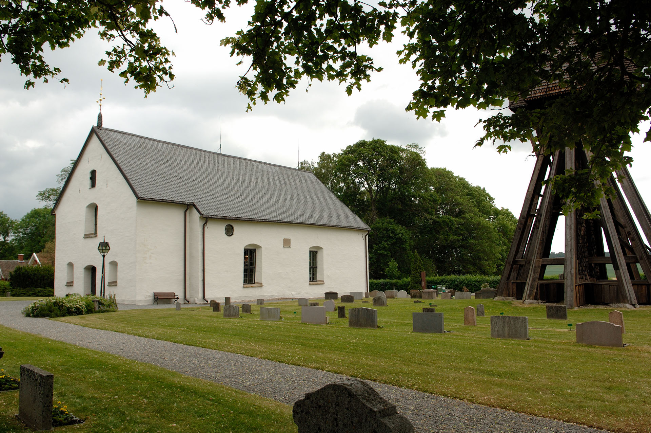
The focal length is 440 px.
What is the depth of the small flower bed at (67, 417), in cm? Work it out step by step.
Opposite edges: (52, 420), (83, 420)
Physical span ≈ 34.5 cm
Span in the image = 83 − 52 = 31 px
Distance = focal length × physical span ÷ span in the image = 440 × 34.5 ÷ 31 = 489.7 cm
